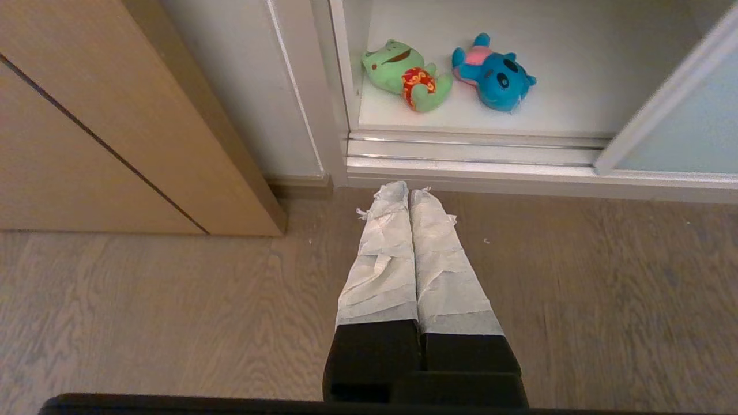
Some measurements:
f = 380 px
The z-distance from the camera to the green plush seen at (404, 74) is 75.3 centimetres.
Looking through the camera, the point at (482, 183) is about 78.0 centimetres away.
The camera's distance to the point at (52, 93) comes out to 40.7 centimetres.
